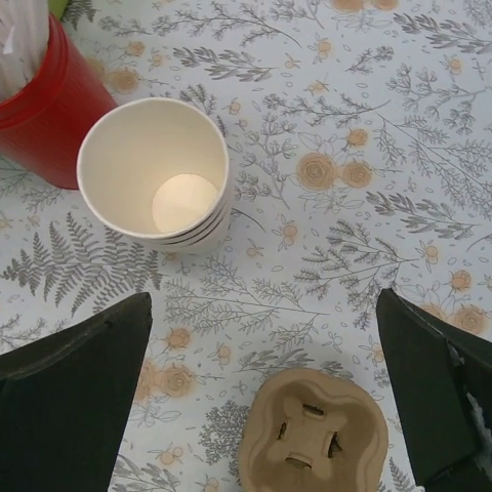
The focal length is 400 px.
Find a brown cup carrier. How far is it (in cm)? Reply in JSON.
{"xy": [316, 431], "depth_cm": 33.8}
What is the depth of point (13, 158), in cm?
32.7
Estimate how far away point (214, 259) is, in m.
0.389
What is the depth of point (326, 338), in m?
0.377
